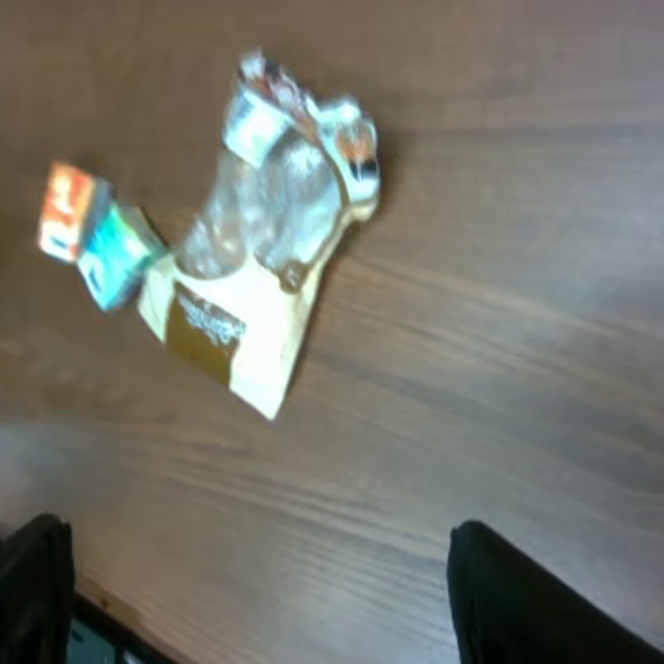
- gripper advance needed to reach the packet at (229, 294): 32.2cm.
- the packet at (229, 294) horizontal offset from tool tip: 3.4cm to the left.
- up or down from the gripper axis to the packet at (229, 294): Down.
